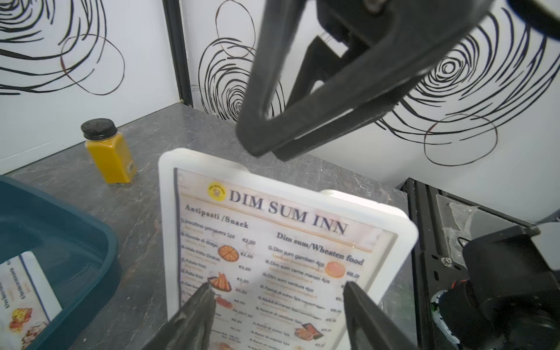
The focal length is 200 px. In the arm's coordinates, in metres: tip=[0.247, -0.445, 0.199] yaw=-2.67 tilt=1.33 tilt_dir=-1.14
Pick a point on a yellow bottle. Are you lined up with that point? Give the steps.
Yellow bottle: at (106, 143)
Going straight down, the gripper lands at: (260, 342)
Gap right in the picture ≈ -0.265 m
Gap up in the picture ≈ 0.233 m
Picture right, in the arm's axes = (cos(yaw), sin(yaw)) = (cos(-2.67), sin(-2.67)) = (-0.891, -0.454)
Picture up, in the arm's axes = (-sin(yaw), cos(yaw)) = (0.454, -0.891)
Move = gap right × picture right + gap up × picture up = -0.265 × (-0.891, -0.454) + 0.233 × (0.454, -0.891) = (0.342, -0.087) m
New position = tip + move = (0.247, -0.445) + (0.342, -0.087) = (0.589, -0.532) m
Length of the move = √(0.342² + (-0.087)²) = 0.353 m
Lined up (within 0.02 m)? 0.353 ≥ 0.02, so no
